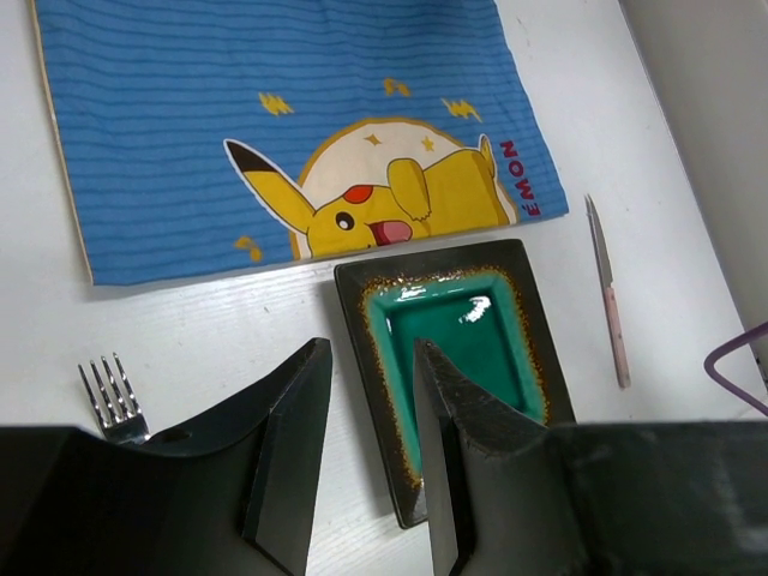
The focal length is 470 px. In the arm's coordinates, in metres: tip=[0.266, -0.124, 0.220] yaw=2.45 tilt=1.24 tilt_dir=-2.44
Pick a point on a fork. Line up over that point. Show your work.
Fork: at (124, 425)
Going straight down, the gripper lands at: (241, 400)
Gap right in the image ≈ -0.071 m
Gap up in the image ≈ -0.018 m
Image right, in the arm's axes = (cos(yaw), sin(yaw)) = (cos(2.45), sin(2.45)) = (-0.770, 0.638)
Image up, in the arm's axes = (-sin(yaw), cos(yaw)) = (-0.638, -0.770)
Move = gap right × image right + gap up × image up = -0.071 × (-0.770, 0.638) + (-0.018) × (-0.638, -0.770) = (0.066, -0.031) m
New position = tip + move = (0.266, -0.124) + (0.066, -0.031) = (0.332, -0.155) m
Distance to move = √(0.066² + (-0.031)²) = 0.073 m
Lined up before the move (within 0.02 m)? 0.073 ≥ 0.02, so no
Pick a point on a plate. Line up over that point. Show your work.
Plate: at (468, 299)
Going straight down, the gripper lands at: (241, 400)
Gap right in the image ≈ 0.191 m
Gap up in the image ≈ 0.095 m
Image right, in the arm's axes = (cos(yaw), sin(yaw)) = (cos(2.45), sin(2.45)) = (-0.770, 0.638)
Image up, in the arm's axes = (-sin(yaw), cos(yaw)) = (-0.638, -0.770)
Move = gap right × image right + gap up × image up = 0.191 × (-0.770, 0.638) + 0.095 × (-0.638, -0.770) = (-0.208, 0.049) m
New position = tip + move = (0.266, -0.124) + (-0.208, 0.049) = (0.058, -0.075) m
Distance to move = √((-0.208)² + 0.049²) = 0.214 m
Lined up before the move (within 0.02 m)? 0.214 ≥ 0.02, so no
